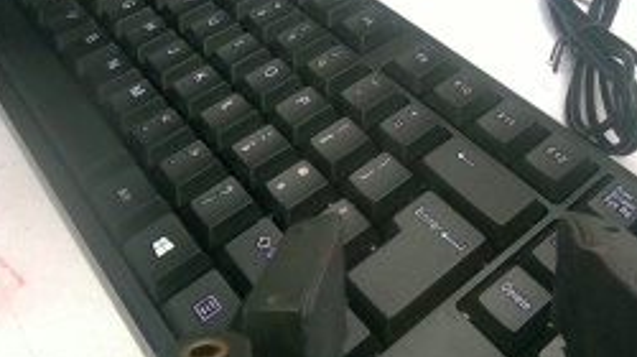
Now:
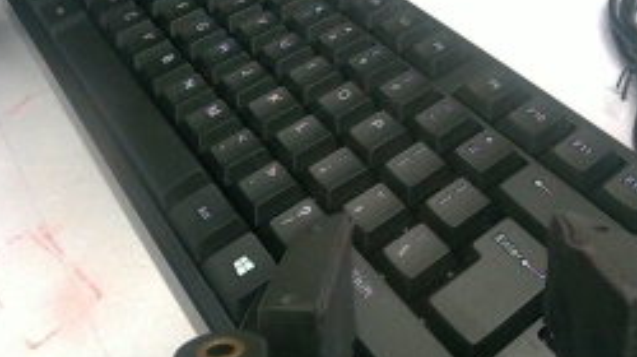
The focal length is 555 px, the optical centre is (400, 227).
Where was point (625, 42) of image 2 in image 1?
[560, 14]
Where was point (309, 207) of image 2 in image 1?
[231, 187]
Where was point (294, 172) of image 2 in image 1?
[217, 151]
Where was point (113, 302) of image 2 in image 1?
[35, 288]
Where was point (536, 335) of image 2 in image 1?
[454, 307]
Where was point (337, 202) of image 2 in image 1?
[260, 180]
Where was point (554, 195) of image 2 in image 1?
[476, 167]
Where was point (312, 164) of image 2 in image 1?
[235, 142]
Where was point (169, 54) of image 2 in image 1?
[93, 34]
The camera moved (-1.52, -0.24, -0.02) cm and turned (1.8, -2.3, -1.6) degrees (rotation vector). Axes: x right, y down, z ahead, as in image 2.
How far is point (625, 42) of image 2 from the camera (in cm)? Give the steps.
Match in image 1: (560, 14)
Lens distortion: small
Corrected for the turn = (560, 14) rotated by (-1.8, 2.3, 1.6) degrees = (588, 36)
Disparity in x = 588 - 625 = -37 px
Pixels from centre = 588 - 400 = 188 px
Depth = (focal length × move right - pixels from centre × move ahead) / disparity = (555 × (-1.52) - 188 × (-0.02)) / (-37) = (-843.6 - (-3.76)) / (-37) = -839.84 / (-37) = 22.7 cm
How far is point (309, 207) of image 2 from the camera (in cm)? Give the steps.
Match in image 1: (231, 187)
Lens distortion: small
Corrected for the turn = (231, 187) rotated by (-1.8, 2.3, 1.6) degrees = (256, 201)
Disparity in x = 256 - 309 = -53 px
Pixels from centre = 256 - 400 = -144 px
Depth = (focal length × move right - pixels from centre × move ahead) / disparity = (555 × (-1.52) - (-144) × (-0.02)) / (-53) = (-843.6 - 2.88) / (-53) = -846.48 / (-53) = 16.0 cm
